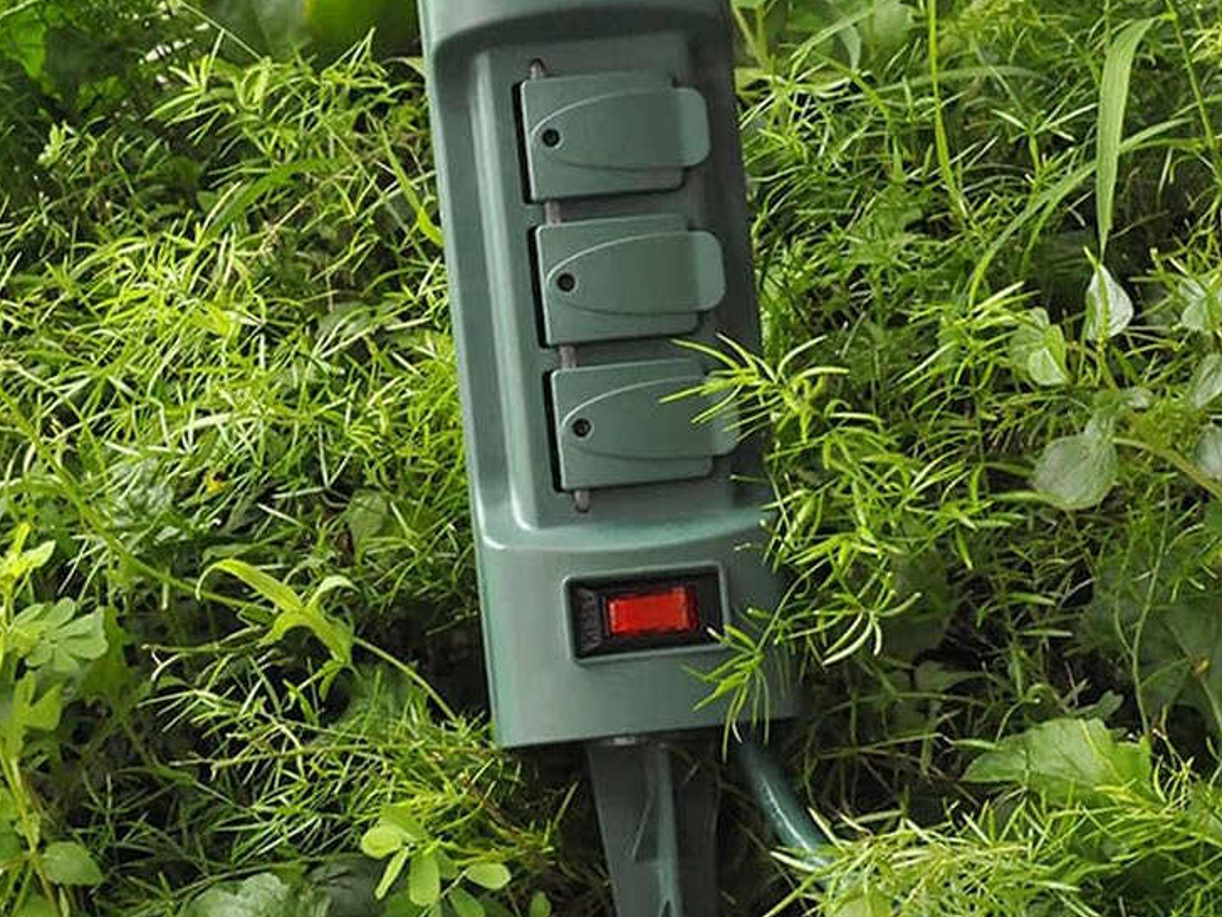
How wide is the grass blade at pixel (x=1115, y=118) where the fingers would close on it?
About 0.6 centimetres, judging by the image.
What's the camera depth reading for the switch housing at pixel (x=596, y=311)?
66.2 centimetres or so.
Along its longest axis, how long is the hinged outlet cover at pixel (x=611, y=133)?
It measures roughly 3.9 centimetres.
How long would a straight line from the hinged outlet cover at pixel (x=611, y=133) to the grass blade at pixel (x=1115, y=118) be?
I get 11.2 centimetres.
